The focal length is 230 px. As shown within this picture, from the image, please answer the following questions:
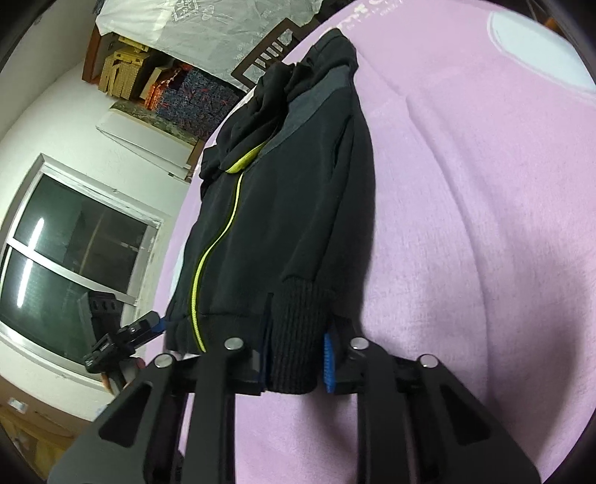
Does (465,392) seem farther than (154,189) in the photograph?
No

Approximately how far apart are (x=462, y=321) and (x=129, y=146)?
1.70 m

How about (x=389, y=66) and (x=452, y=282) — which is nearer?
(x=452, y=282)

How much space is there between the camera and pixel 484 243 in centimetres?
6.9

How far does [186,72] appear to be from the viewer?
3.500 feet

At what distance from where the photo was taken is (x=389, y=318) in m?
0.09

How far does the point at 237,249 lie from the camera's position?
0.18 meters

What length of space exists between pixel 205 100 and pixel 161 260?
1046mm

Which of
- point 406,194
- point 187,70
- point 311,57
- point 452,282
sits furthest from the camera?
point 187,70

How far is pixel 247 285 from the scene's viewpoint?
0.535 ft

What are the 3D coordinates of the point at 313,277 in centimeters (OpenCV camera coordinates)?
(0.8, 1.6, 10.5)

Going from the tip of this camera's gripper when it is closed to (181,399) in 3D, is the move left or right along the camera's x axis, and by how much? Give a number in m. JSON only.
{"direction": "left", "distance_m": 0.038}

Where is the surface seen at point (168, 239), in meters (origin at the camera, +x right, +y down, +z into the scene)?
(-0.772, -0.028, 1.252)

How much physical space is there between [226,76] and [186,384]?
1.27 m

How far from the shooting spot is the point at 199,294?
0.20 meters

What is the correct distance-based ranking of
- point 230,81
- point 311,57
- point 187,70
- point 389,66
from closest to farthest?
point 389,66
point 311,57
point 230,81
point 187,70

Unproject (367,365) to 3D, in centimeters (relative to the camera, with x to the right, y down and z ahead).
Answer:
(2.3, 3.9, 6.4)

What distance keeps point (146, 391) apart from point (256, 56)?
100.5 centimetres

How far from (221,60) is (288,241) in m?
1.16

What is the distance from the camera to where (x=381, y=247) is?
0.348 feet

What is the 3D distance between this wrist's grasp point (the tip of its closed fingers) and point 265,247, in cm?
5.5

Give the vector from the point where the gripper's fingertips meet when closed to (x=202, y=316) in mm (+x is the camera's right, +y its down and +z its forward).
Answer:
(-85, 30, 61)

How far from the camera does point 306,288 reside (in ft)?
0.31

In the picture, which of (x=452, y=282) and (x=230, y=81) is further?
(x=230, y=81)

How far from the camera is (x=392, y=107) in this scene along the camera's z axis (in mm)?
129

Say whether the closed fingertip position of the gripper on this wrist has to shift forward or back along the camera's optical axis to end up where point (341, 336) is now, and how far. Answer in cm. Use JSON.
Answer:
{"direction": "back", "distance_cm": 4.6}

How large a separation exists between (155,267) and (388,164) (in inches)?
54.68
